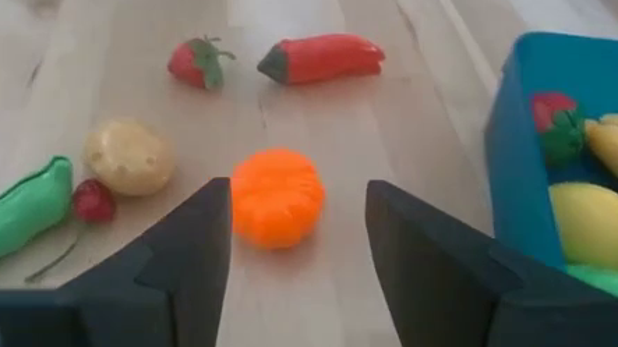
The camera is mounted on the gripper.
Q: On a slide of this picture viewed from its printed side, which way from the lemon at (604, 223) is the chili at (324, 57), left or right? Return JSON.
A: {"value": "left"}
Q: After rotating the image 360 degrees, is the chili at (324, 57) on the right or left of the lemon at (604, 223)? Return JSON.
A: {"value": "left"}
